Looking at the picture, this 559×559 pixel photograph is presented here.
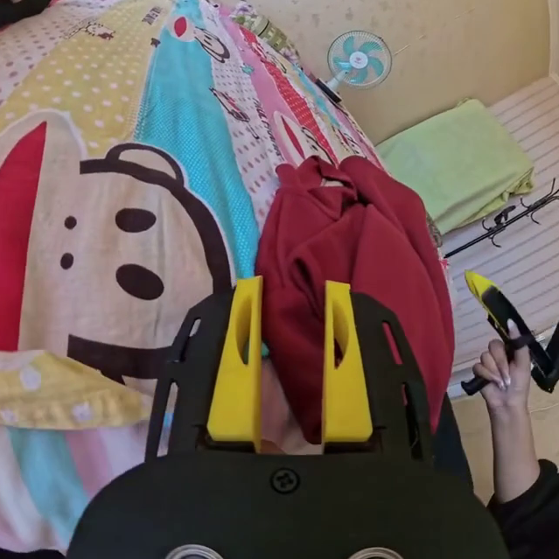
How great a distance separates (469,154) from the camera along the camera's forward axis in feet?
5.741

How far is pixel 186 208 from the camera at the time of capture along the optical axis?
173 mm

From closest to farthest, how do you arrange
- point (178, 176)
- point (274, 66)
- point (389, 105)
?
point (178, 176)
point (274, 66)
point (389, 105)

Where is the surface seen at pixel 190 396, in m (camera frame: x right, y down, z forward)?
(-0.028, 0.036, 0.070)

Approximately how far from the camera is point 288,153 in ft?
1.305

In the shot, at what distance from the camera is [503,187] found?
163.0cm

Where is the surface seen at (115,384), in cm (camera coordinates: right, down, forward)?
(-7.3, 4.5, 9.0)

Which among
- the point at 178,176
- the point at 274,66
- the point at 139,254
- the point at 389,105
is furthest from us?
the point at 389,105

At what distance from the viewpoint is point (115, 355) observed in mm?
97

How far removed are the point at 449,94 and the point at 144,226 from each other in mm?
2981

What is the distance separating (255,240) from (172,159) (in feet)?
0.333

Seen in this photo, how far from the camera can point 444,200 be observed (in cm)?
189.5

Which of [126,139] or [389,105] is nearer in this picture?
[126,139]

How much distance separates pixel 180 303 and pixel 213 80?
0.410 m

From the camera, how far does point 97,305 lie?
100 mm

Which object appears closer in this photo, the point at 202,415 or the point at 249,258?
the point at 202,415

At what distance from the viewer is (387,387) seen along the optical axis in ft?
0.229

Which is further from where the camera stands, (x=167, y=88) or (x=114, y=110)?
(x=167, y=88)

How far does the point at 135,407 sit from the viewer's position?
90mm

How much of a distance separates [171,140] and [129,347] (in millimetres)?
188

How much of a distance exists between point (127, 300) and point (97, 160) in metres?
0.104

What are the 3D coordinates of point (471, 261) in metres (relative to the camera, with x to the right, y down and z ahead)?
(2.041, -0.216, 2.148)

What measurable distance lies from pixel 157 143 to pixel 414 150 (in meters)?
2.630
